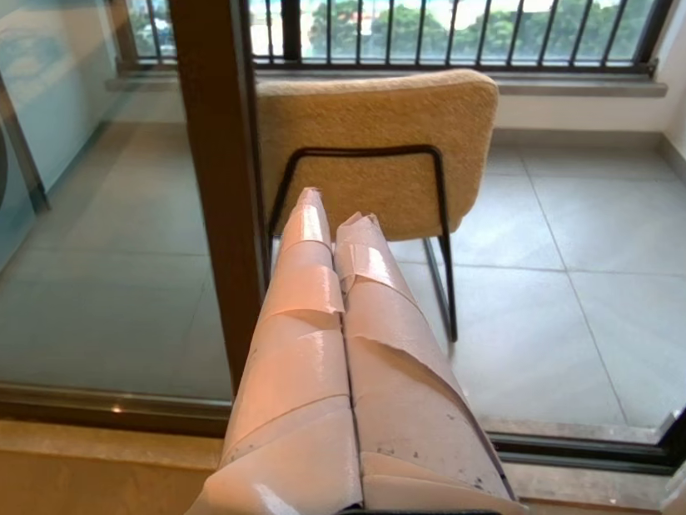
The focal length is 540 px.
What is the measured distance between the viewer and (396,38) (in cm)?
230.2

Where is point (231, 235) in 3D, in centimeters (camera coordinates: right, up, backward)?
(-18.2, 3.4, -85.9)

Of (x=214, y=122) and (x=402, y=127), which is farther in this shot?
(x=402, y=127)

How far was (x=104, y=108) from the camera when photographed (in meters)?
0.75

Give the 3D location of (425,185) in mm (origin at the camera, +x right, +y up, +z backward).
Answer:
(179, 156, -1232)

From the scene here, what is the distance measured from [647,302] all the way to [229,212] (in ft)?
4.72

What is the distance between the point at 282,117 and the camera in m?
1.08

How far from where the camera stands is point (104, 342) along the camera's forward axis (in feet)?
3.64

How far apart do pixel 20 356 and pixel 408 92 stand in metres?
1.04

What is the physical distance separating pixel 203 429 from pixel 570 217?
4.962 feet

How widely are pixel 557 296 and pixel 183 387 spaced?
1175 millimetres

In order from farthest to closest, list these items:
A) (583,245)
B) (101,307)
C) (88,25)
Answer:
(583,245) > (101,307) > (88,25)

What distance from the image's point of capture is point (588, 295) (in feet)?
5.74

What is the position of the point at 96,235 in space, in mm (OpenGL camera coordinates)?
(-434, 38, -914)

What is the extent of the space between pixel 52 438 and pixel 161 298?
54.6cm

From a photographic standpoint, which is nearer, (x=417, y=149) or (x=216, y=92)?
(x=216, y=92)

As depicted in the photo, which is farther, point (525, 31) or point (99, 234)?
point (525, 31)

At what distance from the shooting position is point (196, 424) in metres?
1.23

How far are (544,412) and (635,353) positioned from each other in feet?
1.20

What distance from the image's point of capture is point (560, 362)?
154.1cm

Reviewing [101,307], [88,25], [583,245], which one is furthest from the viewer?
[583,245]

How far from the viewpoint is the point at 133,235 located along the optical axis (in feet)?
2.97

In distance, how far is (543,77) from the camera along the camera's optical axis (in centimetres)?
233.6
